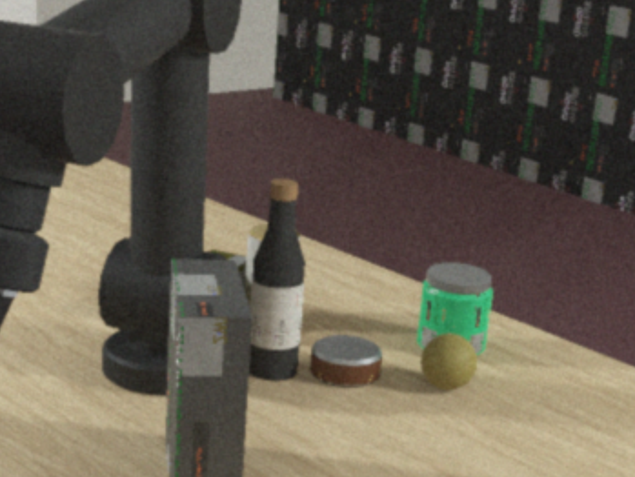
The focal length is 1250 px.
<question>Distance from camera: which is greater, the bottle seen at [277, 290] or the box seen at [206, 388]?</question>
<answer>The bottle</answer>
<question>Looking at this photo, is the ball seen at [448, 361] or pixel [201, 330] farther from where the picture was taken?</question>
<answer>The ball seen at [448, 361]</answer>
<question>please estimate depth for the jar seen at [455, 304]
Measure in feet. No need to be exact. Say it as you would aloud.</question>
<answer>Five feet</answer>
